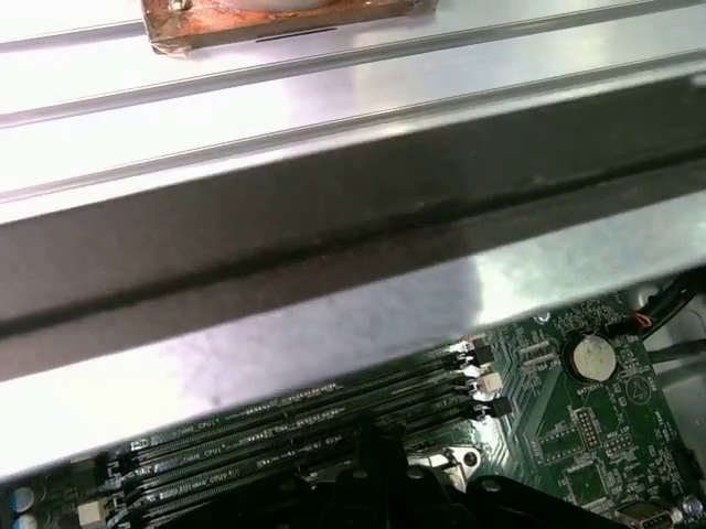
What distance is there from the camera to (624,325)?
7.78 inches

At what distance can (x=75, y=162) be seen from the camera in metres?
0.209

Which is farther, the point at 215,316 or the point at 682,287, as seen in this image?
the point at 682,287

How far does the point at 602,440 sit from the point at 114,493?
0.198 meters

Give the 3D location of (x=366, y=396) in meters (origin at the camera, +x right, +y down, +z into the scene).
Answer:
(0.006, 0.052, 0.180)

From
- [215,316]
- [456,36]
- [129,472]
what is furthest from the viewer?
[456,36]

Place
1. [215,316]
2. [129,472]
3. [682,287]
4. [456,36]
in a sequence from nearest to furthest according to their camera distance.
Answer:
[215,316] < [129,472] < [682,287] < [456,36]

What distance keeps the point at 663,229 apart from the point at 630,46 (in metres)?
0.284

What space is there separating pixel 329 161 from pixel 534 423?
18.7 centimetres

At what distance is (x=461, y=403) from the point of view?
182 mm

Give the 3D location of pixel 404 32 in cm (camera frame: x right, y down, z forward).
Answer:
(3.0, -13.6, 24.7)

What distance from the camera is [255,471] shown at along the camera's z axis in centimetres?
17.0

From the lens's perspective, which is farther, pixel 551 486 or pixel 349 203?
pixel 551 486

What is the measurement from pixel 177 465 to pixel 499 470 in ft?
0.426

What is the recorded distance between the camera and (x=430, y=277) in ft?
0.123

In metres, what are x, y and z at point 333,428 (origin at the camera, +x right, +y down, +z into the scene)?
(-0.007, 0.064, 0.176)

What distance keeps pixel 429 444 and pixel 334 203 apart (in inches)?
6.55

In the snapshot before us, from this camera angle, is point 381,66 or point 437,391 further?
point 381,66

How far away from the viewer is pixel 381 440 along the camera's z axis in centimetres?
13.2

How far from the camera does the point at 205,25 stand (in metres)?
0.223

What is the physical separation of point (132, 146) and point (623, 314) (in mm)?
250

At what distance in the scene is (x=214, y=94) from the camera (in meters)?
0.226

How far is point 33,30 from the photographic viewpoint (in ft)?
0.720
